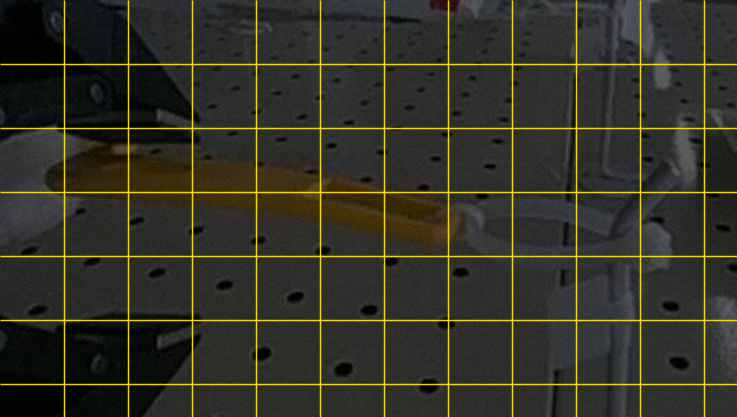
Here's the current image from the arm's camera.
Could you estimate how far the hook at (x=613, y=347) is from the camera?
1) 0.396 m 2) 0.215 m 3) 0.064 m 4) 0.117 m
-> 4) 0.117 m
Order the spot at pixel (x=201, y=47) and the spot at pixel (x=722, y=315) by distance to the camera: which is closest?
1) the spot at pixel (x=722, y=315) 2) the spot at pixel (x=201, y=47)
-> 1) the spot at pixel (x=722, y=315)
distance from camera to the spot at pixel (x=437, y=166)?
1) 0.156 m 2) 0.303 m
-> 2) 0.303 m
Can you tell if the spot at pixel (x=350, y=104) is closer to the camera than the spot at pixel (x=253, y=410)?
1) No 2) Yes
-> 1) No
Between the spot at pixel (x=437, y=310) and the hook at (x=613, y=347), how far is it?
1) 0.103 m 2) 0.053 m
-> 1) 0.103 m
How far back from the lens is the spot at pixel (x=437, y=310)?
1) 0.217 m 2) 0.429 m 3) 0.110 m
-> 1) 0.217 m
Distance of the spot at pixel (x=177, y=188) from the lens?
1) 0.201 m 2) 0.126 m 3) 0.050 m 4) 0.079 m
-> 2) 0.126 m
